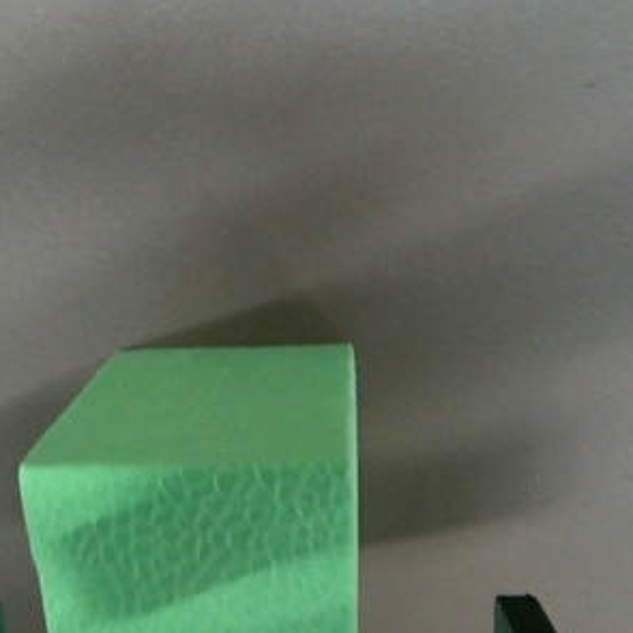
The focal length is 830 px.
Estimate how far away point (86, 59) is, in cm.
18.2
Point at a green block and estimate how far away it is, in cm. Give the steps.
Pixel: (189, 507)
Endpoints: (31, 537), (357, 537)
Span in pixels = 357 - 31 = 326 px
Real span ≈ 6.3 cm
Distance from the camera = focal length · real span / span in pixels = 830 · 6.3 / 326 = 16.0 cm
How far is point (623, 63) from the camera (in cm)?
17.9
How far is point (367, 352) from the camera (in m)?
0.204
